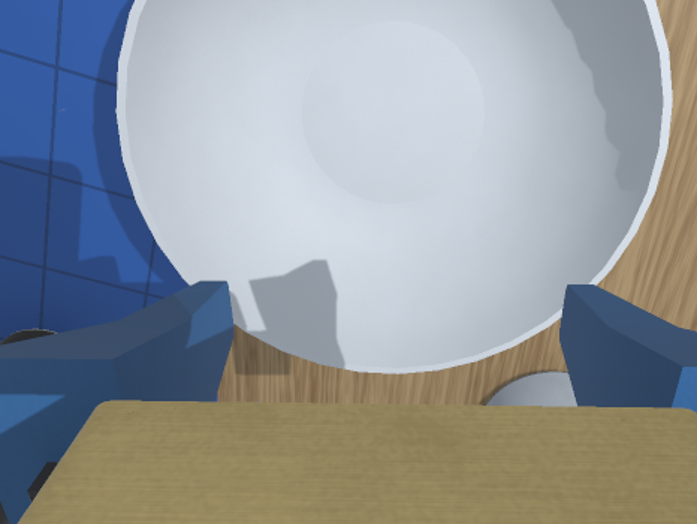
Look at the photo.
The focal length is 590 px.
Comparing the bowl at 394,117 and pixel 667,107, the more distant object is the bowl at 394,117.
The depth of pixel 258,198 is 25.8 cm.
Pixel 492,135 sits 25.0 cm from the camera.
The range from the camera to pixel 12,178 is 27.9 cm.
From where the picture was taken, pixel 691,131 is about 24.8 cm away.
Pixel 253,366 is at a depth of 31.8 cm.
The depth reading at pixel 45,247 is 29.4 cm.
